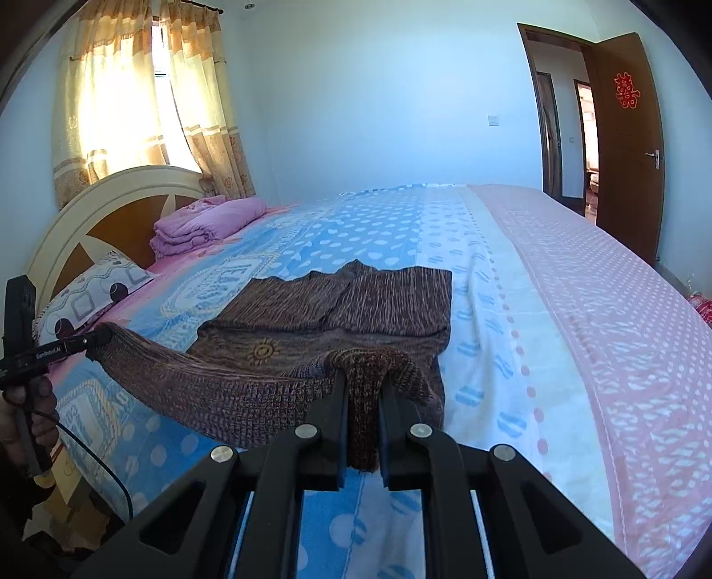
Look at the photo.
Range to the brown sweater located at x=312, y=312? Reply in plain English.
In this image, the depth of the brown sweater located at x=312, y=312 is roughly 417mm.
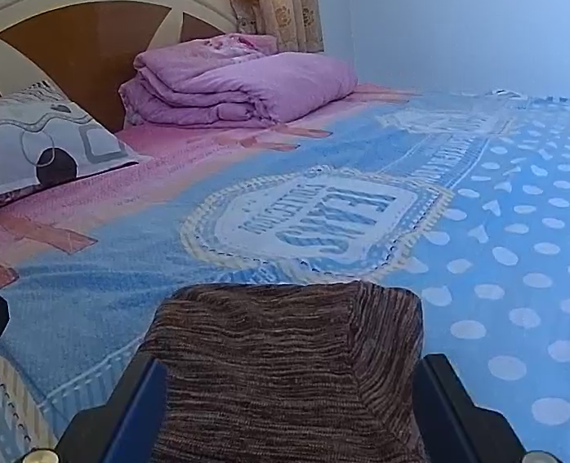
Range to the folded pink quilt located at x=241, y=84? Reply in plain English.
In this image, the depth of the folded pink quilt located at x=241, y=84 is roughly 1139mm.
